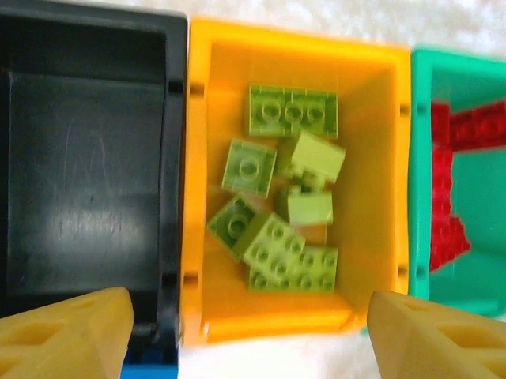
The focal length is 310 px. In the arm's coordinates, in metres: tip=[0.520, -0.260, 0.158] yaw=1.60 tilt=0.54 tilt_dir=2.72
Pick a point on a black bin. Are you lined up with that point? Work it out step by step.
Black bin: at (92, 76)
Where the gripper would land: (204, 244)
Error right in the image ≈ -0.074 m
Error up in the image ≈ 0.111 m
Image right, in the arm's axes = (cos(yaw), sin(yaw)) = (cos(1.60), sin(1.60)) = (-0.029, 1.000)
Image up, in the arm's axes = (-sin(yaw), cos(yaw)) = (-1.000, -0.029)
Move = error right × image right + error up × image up = -0.074 × (-0.029, 1.000) + 0.111 × (-1.000, -0.029) = (-0.109, -0.077) m
Goal = tip + move = (0.520, -0.260) + (-0.109, -0.077) = (0.411, -0.337) m
Length of the move = √((-0.109)² + (-0.077)²) = 0.133 m
Lined up (within 0.02 m)? 0.133 ≥ 0.02, so no
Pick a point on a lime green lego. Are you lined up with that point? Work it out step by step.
Lime green lego: at (278, 112)
Where the gripper would land: (204, 244)
Error right in the image ≈ 0.047 m
Error up in the image ≈ 0.091 m
Image right, in the arm's axes = (cos(yaw), sin(yaw)) = (cos(1.60), sin(1.60)) = (-0.029, 1.000)
Image up, in the arm's axes = (-sin(yaw), cos(yaw)) = (-1.000, -0.029)
Move = error right × image right + error up × image up = 0.047 × (-0.029, 1.000) + 0.091 × (-1.000, -0.029) = (-0.092, 0.044) m
Goal = tip + move = (0.520, -0.260) + (-0.092, 0.044) = (0.428, -0.216) m
Length of the move = √((-0.092)² + 0.044²) = 0.102 m
Lined up (within 0.02 m)? 0.102 ≥ 0.02, so no
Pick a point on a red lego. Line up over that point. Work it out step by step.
Red lego: at (478, 128)
Where the gripper would land: (204, 244)
Error right in the image ≈ 0.190 m
Error up in the image ≈ 0.084 m
Image right, in the arm's axes = (cos(yaw), sin(yaw)) = (cos(1.60), sin(1.60)) = (-0.029, 1.000)
Image up, in the arm's axes = (-sin(yaw), cos(yaw)) = (-1.000, -0.029)
Move = error right × image right + error up × image up = 0.190 × (-0.029, 1.000) + 0.084 × (-1.000, -0.029) = (-0.090, 0.188) m
Goal = tip + move = (0.520, -0.260) + (-0.090, 0.188) = (0.430, -0.072) m
Length of the move = √((-0.090)² + 0.188²) = 0.208 m
Lined up to begin with (within 0.02 m)? 0.208 ≥ 0.02, so no
